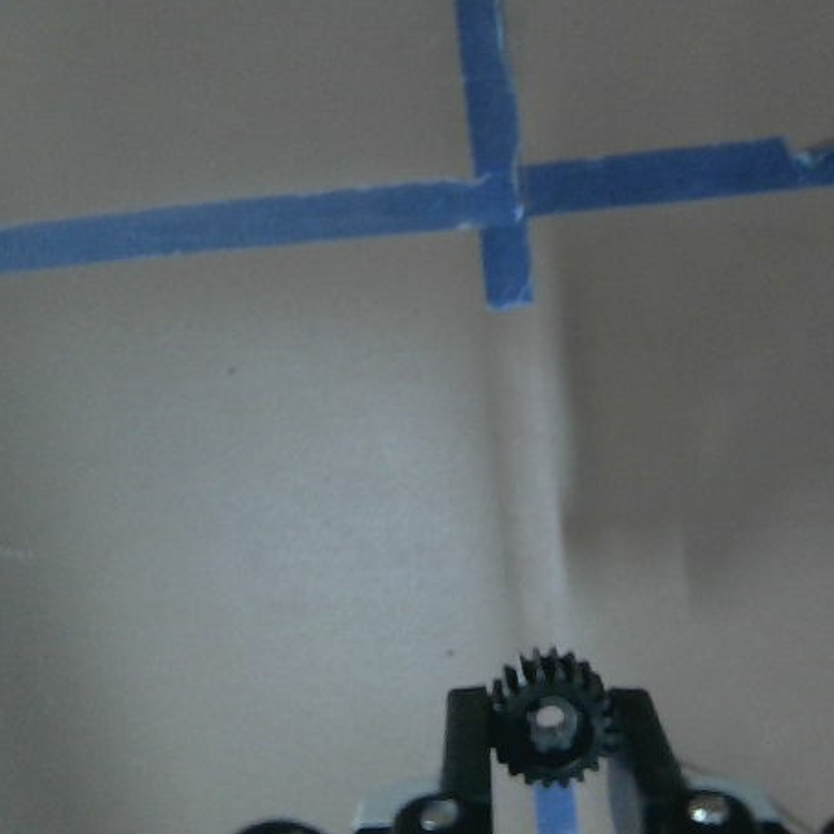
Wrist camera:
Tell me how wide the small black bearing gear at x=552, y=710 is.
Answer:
0.8in.
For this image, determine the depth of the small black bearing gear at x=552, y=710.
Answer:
5.8in.
